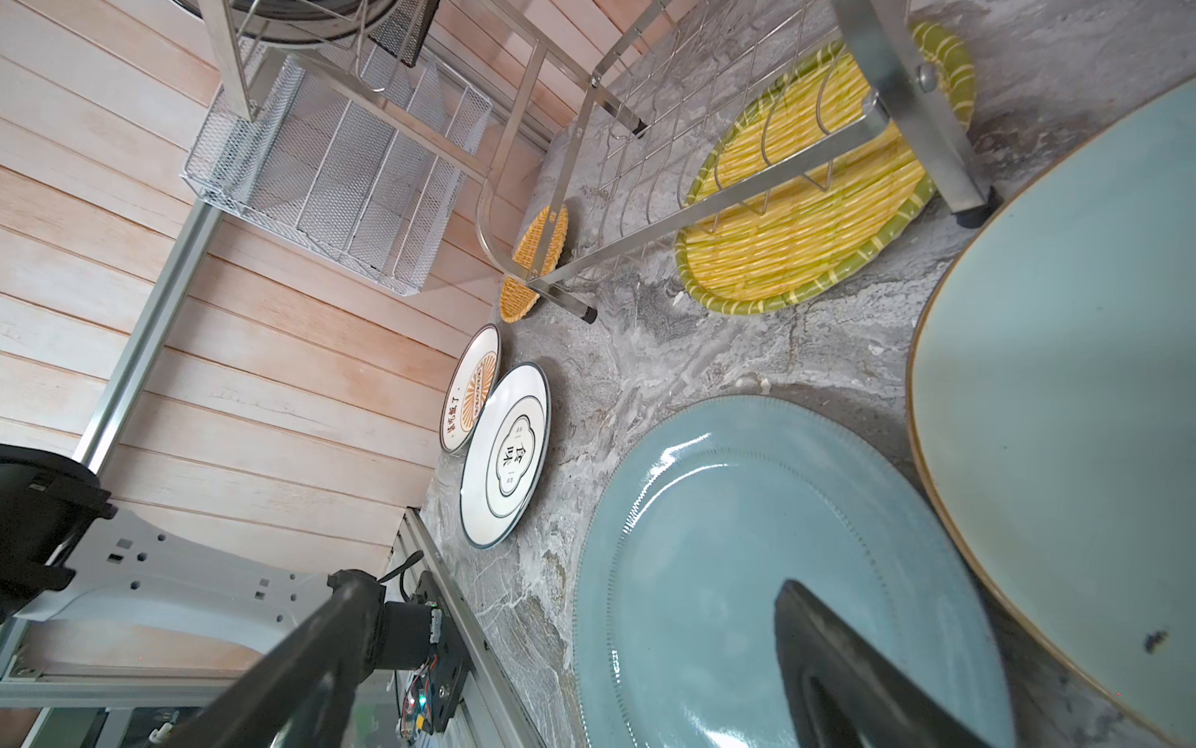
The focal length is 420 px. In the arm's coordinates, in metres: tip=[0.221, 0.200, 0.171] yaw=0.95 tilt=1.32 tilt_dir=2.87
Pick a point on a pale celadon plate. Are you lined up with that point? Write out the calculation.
Pale celadon plate: at (1053, 359)
Where the gripper would land if lowered straight down: (882, 654)
Gap right in the image ≈ 0.097 m
Gap up in the image ≈ 0.079 m
Image right, in the arm's axes = (cos(yaw), sin(yaw)) = (cos(0.95), sin(0.95)) = (0.582, 0.813)
Image up, in the arm's axes = (-sin(yaw), cos(yaw)) = (-0.813, 0.582)
Move = gap right × image right + gap up × image up = 0.097 × (0.582, 0.813) + 0.079 × (-0.813, 0.582) = (-0.008, 0.125) m
Goal = tip + move = (0.221, 0.200) + (-0.008, 0.125) = (0.213, 0.325) m
Length of the move = √((-0.008)² + 0.125²) = 0.125 m
Lined up (within 0.02 m)? 0.125 ≥ 0.02, so no
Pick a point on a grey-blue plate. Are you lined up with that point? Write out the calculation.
Grey-blue plate: at (749, 497)
Where the gripper would land if lowered straight down: (882, 654)
Gap right in the image ≈ -0.031 m
Gap up in the image ≈ 0.070 m
Image right, in the arm's axes = (cos(yaw), sin(yaw)) = (cos(0.95), sin(0.95)) = (0.582, 0.813)
Image up, in the arm's axes = (-sin(yaw), cos(yaw)) = (-0.813, 0.582)
Move = gap right × image right + gap up × image up = -0.031 × (0.582, 0.813) + 0.070 × (-0.813, 0.582) = (-0.075, 0.016) m
Goal = tip + move = (0.221, 0.200) + (-0.075, 0.016) = (0.146, 0.216) m
Length of the move = √((-0.075)² + 0.016²) = 0.077 m
Lined up (within 0.02 m)? 0.077 ≥ 0.02, so no
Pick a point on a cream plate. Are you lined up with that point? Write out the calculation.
Cream plate: at (504, 460)
Where the gripper would land if lowered straight down: (882, 654)
Gap right in the image ≈ -0.320 m
Gap up in the image ≈ 0.210 m
Image right, in the arm's axes = (cos(yaw), sin(yaw)) = (cos(0.95), sin(0.95)) = (0.582, 0.813)
Image up, in the arm's axes = (-sin(yaw), cos(yaw)) = (-0.813, 0.582)
Move = gap right × image right + gap up × image up = -0.320 × (0.582, 0.813) + 0.210 × (-0.813, 0.582) = (-0.357, -0.138) m
Goal = tip + move = (0.221, 0.200) + (-0.357, -0.138) = (-0.136, 0.062) m
Length of the move = √((-0.357)² + (-0.138)²) = 0.383 m
Lined up (within 0.02 m)? 0.383 ≥ 0.02, so no
